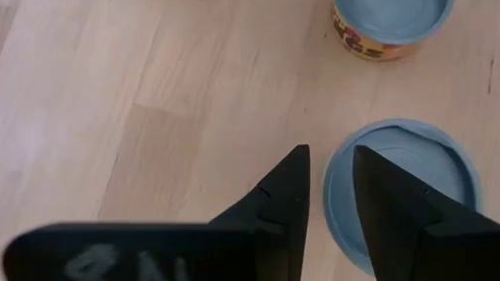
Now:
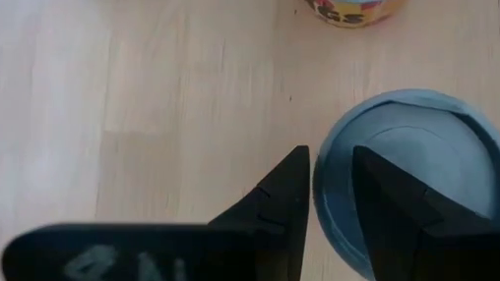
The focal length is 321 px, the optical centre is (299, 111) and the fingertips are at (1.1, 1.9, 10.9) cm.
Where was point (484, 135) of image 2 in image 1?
[462, 166]
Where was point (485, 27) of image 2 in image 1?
[477, 84]
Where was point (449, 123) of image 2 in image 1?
[436, 152]
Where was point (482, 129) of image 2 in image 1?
[462, 161]
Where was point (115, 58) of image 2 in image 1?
[158, 43]
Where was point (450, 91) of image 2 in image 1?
[441, 127]
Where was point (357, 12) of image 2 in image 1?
[378, 49]
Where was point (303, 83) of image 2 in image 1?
[319, 98]
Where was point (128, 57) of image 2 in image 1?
[170, 45]
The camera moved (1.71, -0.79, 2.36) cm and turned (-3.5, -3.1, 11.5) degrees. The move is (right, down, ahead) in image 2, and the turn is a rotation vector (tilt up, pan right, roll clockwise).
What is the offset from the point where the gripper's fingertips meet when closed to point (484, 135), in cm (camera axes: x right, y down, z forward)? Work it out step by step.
In image 1: (462, 166)
Lens distortion: small
Corrected for the turn = (462, 166) rotated by (3.5, 3.1, -11.5) degrees = (489, 111)
Disparity in y = 111 − 135 = -24 px
Pixels from centre = 111 − 111 = 0 px
Depth = (focal length × move down − pixels from centre × move ahead) ÷ disparity = (321 × (-0.79) − 0 × 2.36) ÷ (-24) = (-253.59 − 0) ÷ (-24) = -253.59 ÷ (-24) = 10.6 cm
Right of the camera = (x − centre x) × depth ÷ focal length = (484 − 299) × 10.6 ÷ 321 = 6.1 cm
Down from the camera = (y − centre y) × depth ÷ focal length = (135 − 111) × 10.6 ÷ 321 = 0.8 cm
From the fingertips = (right, down, depth) − fingertips = (6.1, 0.8, 10.6) − (1.1, 1.9, 10.9) = (5.0, -1.1, -0.3) cm
Would closing now pinch that exact spot? no
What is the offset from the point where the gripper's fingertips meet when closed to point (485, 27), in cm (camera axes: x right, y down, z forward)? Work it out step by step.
In image 1: (477, 84)
Lens distortion: small
Corrected for the turn = (477, 84) rotated by (3.5, 3.1, -11.5) degrees = (491, 25)
Disparity in x = 491 − 485 = 6 px, too small to triangulate
Depth by eye ≈ 15.8 cm
Right of the camera ≈ 9.3 cm
Down from the camera ≈ -4.2 cm
From the fingertips = (right, down, depth) − fingertips = (9.3, -4.2, 15.8) − (1.1, 1.9, 10.9) = (8.2, -6.1, 4.9) cm
Would closing now pinch that exact spot? no
